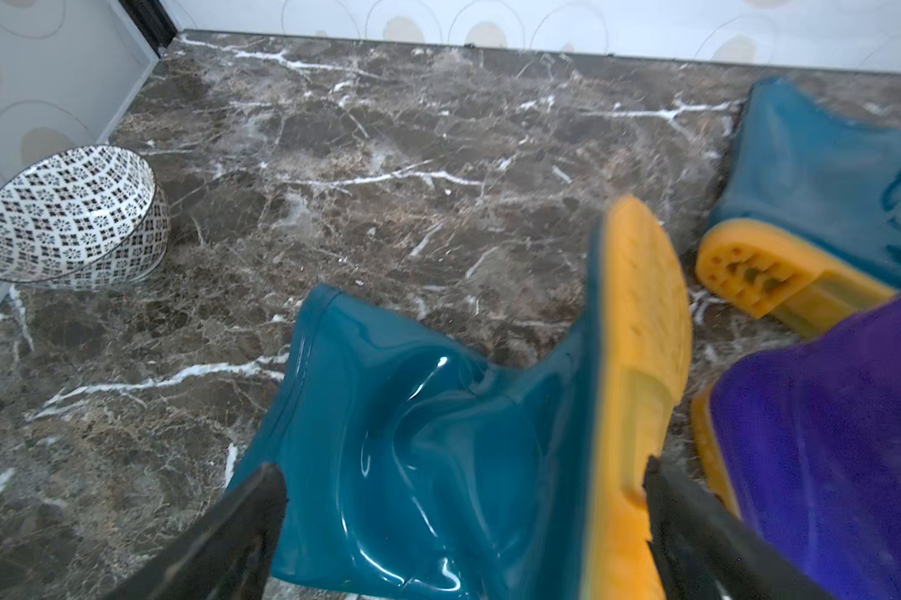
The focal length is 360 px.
<question>Which way must you shift to be aligned with the patterned bowl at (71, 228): left or right? Format: JSON</question>
<answer>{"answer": "left"}</answer>
<question>Sideways move to line up with the sole at (762, 268), please. (in metres) Format: JSON Use signs: + is left.</question>
<answer>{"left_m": -0.230}</answer>
<question>Along the approach axis, how far is the patterned bowl ahead of the jaws? (in metres) Format: JSON</question>
<answer>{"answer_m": 0.222}</answer>
<question>how far till the fingertips are even with the sole at (762, 268)
(in metres) Format: JSON</question>
<answer>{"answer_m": 0.185}</answer>
